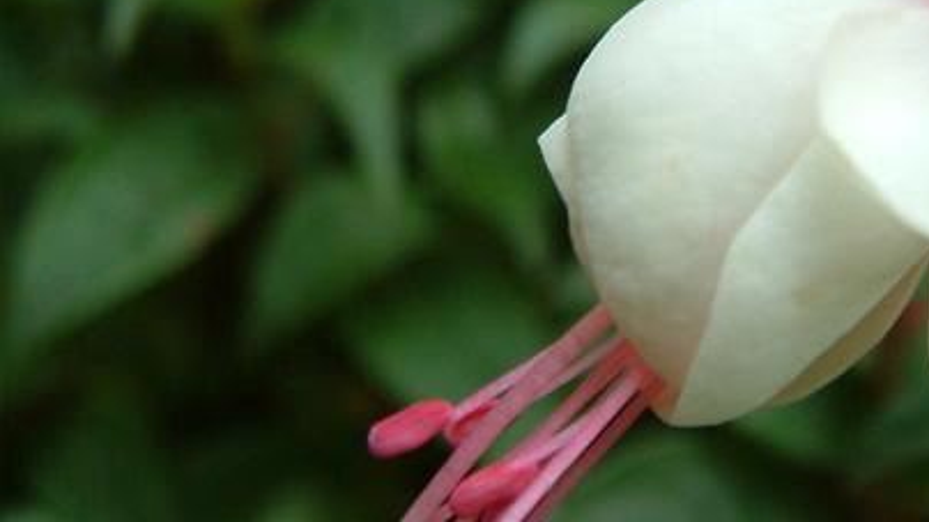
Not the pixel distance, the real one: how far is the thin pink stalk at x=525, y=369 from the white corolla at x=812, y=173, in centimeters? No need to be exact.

Roughly 2 centimeters.

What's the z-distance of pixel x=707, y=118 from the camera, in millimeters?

Roughly 120 millimeters.

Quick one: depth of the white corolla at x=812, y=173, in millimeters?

Roughly 121 millimeters.

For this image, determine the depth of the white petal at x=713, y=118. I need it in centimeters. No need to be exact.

Roughly 12 centimeters.

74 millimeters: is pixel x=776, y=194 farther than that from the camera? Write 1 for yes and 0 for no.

1

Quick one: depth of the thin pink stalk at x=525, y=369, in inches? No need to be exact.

Roughly 5 inches.

